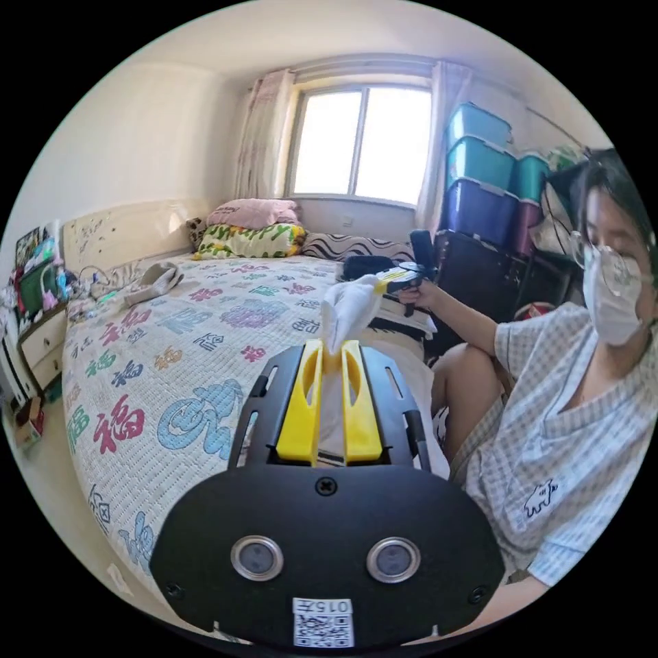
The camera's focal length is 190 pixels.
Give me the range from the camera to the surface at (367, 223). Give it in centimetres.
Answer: ~177.3 cm
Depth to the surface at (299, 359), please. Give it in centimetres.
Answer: ~10.3 cm
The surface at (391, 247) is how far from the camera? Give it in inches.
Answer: ~59.2 in
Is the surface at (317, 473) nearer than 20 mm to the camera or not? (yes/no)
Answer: No
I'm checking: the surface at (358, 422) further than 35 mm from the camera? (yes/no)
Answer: Yes
